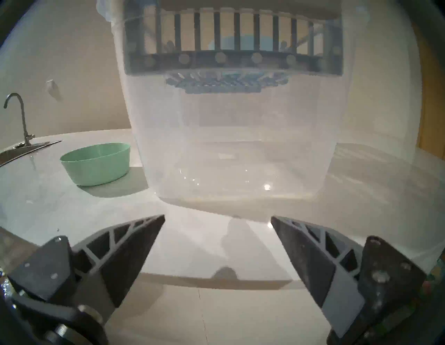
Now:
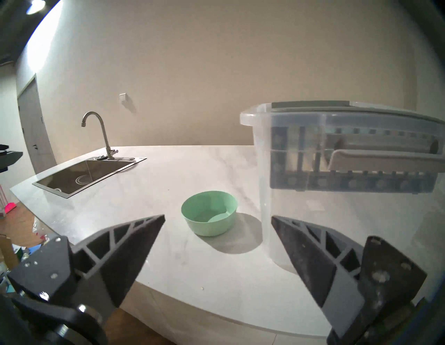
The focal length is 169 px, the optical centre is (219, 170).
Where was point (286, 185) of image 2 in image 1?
[142, 66]
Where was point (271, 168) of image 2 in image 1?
[124, 46]
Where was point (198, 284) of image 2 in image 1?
[57, 226]
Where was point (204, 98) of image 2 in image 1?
hidden
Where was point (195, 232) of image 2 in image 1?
[77, 184]
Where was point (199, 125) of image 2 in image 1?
hidden
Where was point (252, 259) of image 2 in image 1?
[134, 200]
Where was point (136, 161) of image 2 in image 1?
[49, 144]
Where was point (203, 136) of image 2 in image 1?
hidden
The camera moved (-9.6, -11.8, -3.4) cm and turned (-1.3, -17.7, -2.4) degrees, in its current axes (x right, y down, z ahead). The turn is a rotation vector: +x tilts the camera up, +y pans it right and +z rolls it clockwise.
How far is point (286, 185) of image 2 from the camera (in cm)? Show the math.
Match in image 1: (142, 66)
Lens distortion: too large to triangulate
Estimated depth ≈ 18.9 cm
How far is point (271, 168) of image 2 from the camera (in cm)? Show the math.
Match in image 1: (124, 46)
Lens distortion: too large to triangulate
Estimated depth ≈ 18.6 cm
